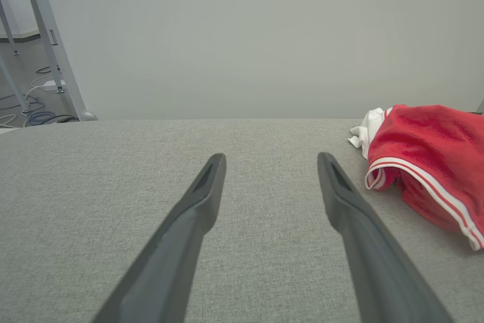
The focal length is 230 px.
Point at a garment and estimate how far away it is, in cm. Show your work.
Pixel: (442, 151)
Edges: (438, 226), (462, 112)
Apparent span = √((462 − 438)² + (226 − 112)²) = 116 px
Physical span ≈ 11.7 cm
Depth = focal length × physical span ÷ apparent span = 230 × 11.7 ÷ 116 = 23.2 cm
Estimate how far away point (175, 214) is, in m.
0.072
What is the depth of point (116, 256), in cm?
18.9
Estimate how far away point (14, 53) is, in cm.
189.0
